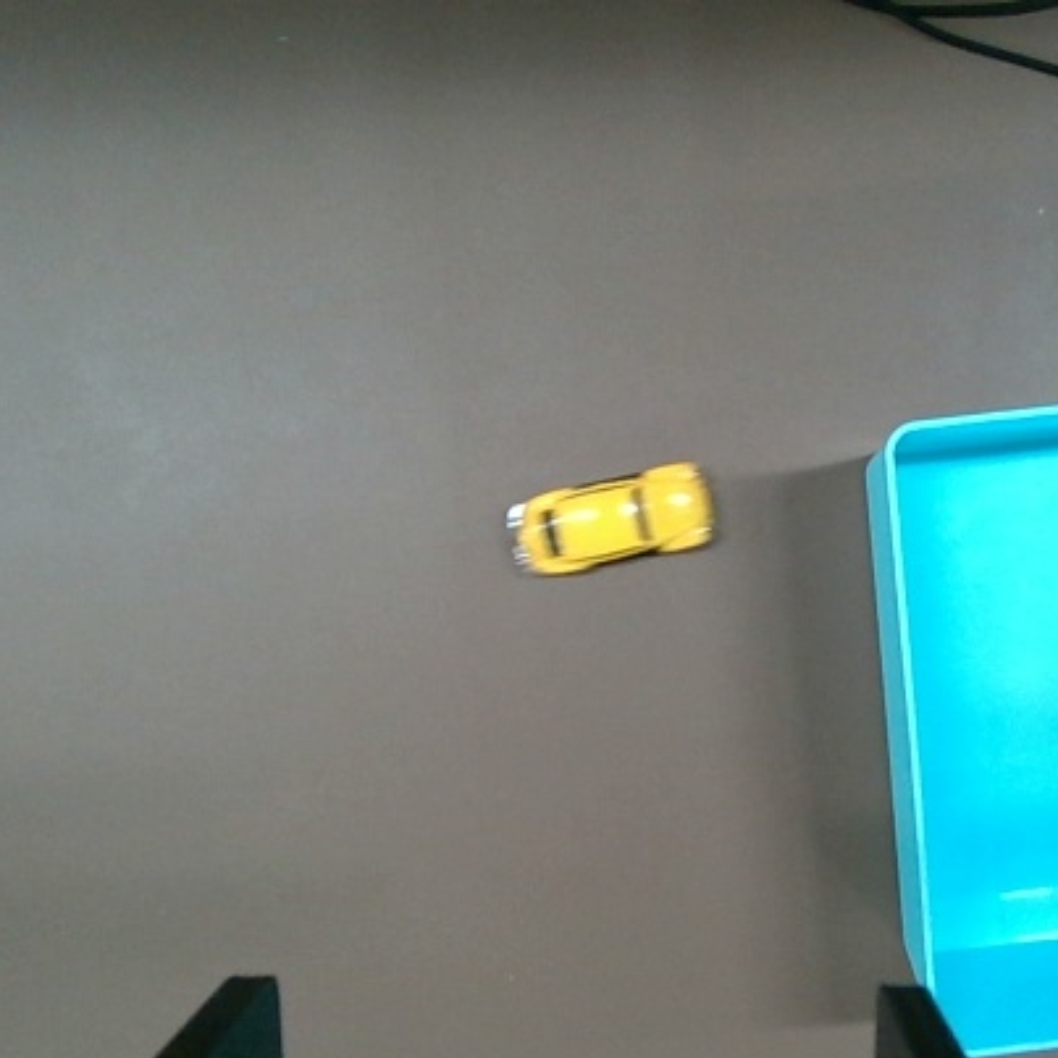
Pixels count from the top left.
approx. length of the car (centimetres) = 12
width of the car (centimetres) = 5
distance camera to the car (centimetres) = 57
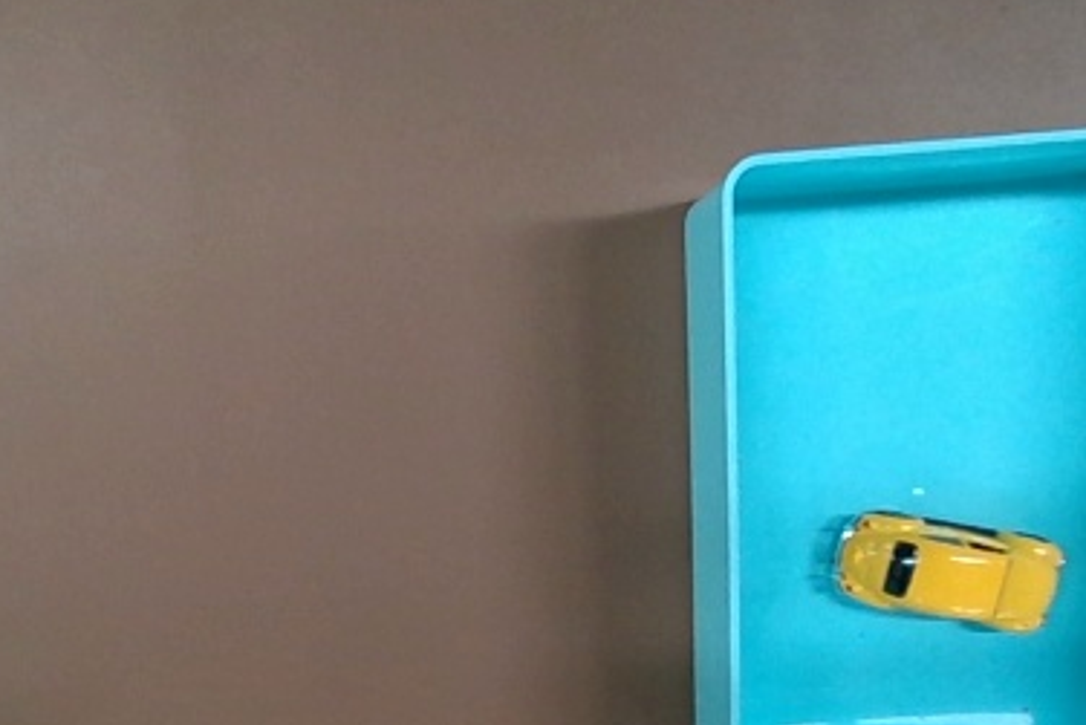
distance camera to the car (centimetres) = 53
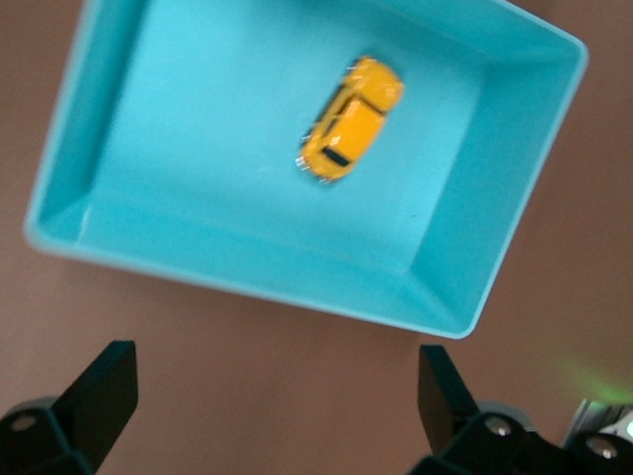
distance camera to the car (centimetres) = 38
